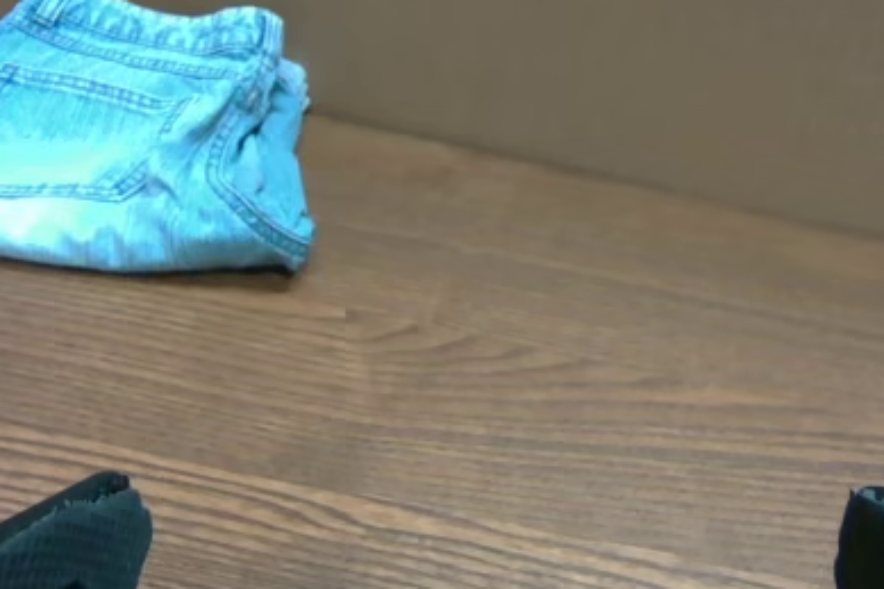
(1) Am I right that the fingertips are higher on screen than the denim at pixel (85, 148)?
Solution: No.
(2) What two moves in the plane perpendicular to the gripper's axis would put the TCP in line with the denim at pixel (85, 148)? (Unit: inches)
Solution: The in-plane displacement from the gripper axis to the denim at pixel (85, 148) amounts to 9.6 in to the left and 2.5 in down.
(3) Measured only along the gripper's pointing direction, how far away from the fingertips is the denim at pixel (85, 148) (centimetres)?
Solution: To be level with the denim at pixel (85, 148), the gripper must still advance 34.9 cm.
